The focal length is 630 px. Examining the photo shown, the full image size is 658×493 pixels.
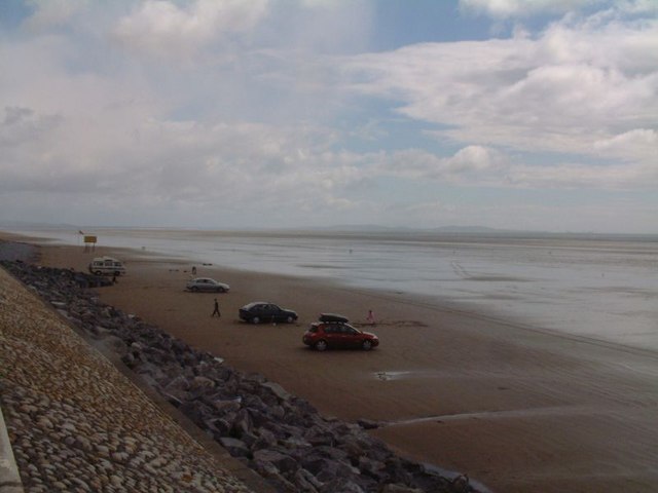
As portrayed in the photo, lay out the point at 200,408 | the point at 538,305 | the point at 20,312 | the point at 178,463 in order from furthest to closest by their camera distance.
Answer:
the point at 538,305 > the point at 20,312 > the point at 200,408 > the point at 178,463

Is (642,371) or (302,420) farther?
(642,371)

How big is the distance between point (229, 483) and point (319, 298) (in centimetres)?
3449

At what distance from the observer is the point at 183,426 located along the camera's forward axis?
11.2m

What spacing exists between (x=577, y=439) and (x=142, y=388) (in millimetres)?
10537

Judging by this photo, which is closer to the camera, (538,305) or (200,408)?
(200,408)

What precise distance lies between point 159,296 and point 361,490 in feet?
110

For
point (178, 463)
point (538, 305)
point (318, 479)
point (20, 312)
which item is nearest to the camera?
point (178, 463)

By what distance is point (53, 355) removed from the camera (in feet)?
42.6

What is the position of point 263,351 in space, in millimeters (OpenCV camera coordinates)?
(-2577, 4159, 24828)

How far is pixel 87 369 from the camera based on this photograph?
508 inches

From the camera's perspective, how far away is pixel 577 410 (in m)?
18.2

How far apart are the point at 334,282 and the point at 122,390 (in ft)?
141

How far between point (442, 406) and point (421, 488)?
21.2 feet

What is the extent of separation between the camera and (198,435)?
1088cm

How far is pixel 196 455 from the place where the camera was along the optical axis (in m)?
9.70

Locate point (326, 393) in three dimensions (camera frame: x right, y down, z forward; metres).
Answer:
(-0.08, 4.46, 19.02)

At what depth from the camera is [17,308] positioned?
61.3 feet

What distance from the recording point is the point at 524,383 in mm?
21172

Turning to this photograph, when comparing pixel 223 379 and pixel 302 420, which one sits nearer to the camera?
pixel 302 420

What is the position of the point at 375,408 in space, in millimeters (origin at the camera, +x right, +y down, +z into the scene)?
(1311, 4537, 17625)

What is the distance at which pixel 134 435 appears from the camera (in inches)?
372

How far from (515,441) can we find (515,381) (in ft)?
21.3
